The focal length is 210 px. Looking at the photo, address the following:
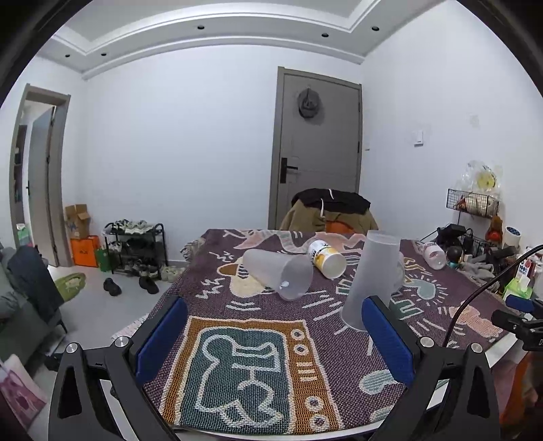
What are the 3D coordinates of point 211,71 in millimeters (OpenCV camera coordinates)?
(-590, -1573, 1471)

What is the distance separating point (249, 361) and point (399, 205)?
4.971ft

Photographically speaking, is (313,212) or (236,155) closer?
(313,212)

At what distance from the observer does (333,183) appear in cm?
192.9

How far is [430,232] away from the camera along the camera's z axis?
1020mm

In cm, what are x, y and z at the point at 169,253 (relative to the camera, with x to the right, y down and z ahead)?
(-104.9, 17.7, 193.4)

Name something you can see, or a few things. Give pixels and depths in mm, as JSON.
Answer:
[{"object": "yellow-labelled cup", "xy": [326, 258], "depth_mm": 454}]

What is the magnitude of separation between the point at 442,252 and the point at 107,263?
8.419ft

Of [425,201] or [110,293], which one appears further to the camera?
[110,293]

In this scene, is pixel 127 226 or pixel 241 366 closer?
pixel 241 366

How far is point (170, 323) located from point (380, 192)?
71.38 inches

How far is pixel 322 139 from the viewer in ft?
5.880

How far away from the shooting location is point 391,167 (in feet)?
4.589

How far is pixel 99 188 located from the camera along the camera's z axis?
1632 mm

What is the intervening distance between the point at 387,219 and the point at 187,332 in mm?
1629

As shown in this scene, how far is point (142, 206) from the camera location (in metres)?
1.764

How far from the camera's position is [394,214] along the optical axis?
140.2 cm

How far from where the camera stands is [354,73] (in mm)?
1593
